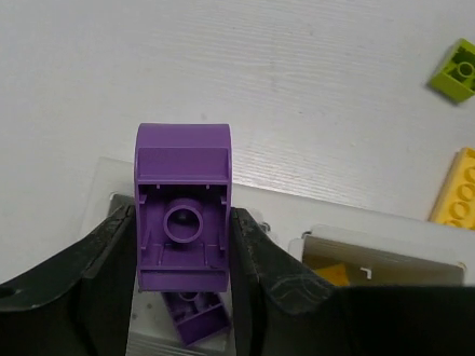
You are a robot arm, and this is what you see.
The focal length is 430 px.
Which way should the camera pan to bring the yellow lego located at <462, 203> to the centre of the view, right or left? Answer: Right
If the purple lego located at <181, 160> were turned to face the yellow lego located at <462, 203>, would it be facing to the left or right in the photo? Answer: Right
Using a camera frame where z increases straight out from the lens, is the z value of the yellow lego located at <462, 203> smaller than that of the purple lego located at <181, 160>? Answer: No
